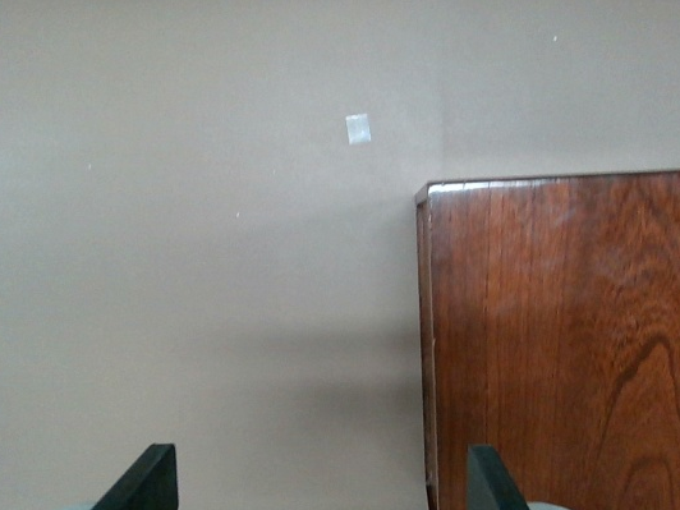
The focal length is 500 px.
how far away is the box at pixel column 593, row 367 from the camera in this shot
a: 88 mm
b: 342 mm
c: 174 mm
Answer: b: 342 mm
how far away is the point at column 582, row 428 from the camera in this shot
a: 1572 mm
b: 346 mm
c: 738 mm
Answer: b: 346 mm
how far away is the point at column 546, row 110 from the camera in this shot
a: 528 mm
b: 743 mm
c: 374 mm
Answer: a: 528 mm
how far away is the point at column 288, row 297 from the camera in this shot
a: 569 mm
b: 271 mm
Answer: a: 569 mm
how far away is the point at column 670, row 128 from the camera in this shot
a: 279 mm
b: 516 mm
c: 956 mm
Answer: b: 516 mm
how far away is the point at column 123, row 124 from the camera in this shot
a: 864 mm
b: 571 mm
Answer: b: 571 mm
